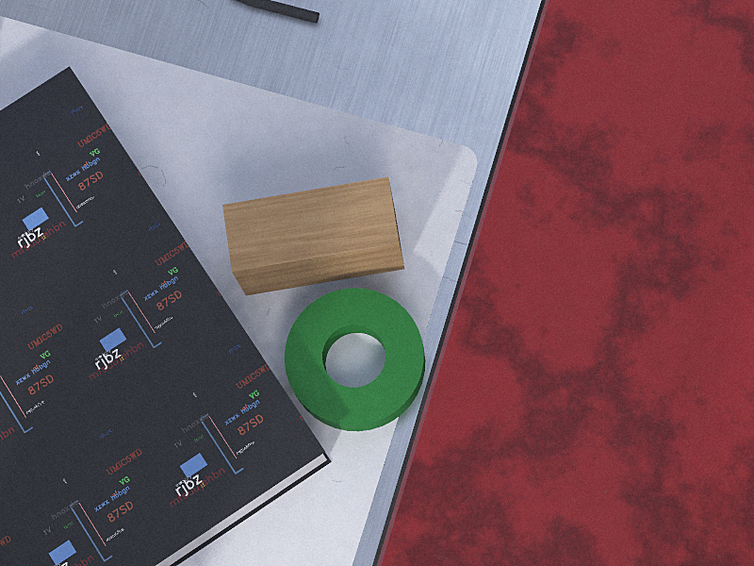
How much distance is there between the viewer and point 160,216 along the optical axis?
933mm

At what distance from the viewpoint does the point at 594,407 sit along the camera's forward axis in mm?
1627

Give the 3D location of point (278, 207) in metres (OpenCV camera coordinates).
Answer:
(-0.049, -0.038, 0.913)

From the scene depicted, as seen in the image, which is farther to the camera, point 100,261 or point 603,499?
point 603,499

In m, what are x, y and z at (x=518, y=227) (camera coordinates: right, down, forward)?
(0.128, -0.050, 1.670)

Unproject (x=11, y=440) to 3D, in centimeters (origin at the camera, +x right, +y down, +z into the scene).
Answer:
(-18.0, 7.7, 91.0)

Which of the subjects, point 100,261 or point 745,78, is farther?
point 745,78

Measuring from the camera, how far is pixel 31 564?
895mm

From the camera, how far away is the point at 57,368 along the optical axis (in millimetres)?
917

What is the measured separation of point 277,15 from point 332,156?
3.37 inches

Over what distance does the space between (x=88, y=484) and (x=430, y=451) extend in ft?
2.462

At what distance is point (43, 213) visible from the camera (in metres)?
0.937

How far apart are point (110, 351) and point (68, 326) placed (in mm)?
25

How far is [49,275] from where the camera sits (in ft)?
3.048

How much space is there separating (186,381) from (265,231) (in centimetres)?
8.4

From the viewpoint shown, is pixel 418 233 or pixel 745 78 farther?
pixel 745 78

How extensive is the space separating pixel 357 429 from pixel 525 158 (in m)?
0.790

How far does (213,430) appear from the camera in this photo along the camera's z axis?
905 millimetres

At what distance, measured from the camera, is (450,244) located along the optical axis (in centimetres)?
95.6

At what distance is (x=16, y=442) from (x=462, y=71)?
0.990ft

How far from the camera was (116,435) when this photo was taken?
907 millimetres
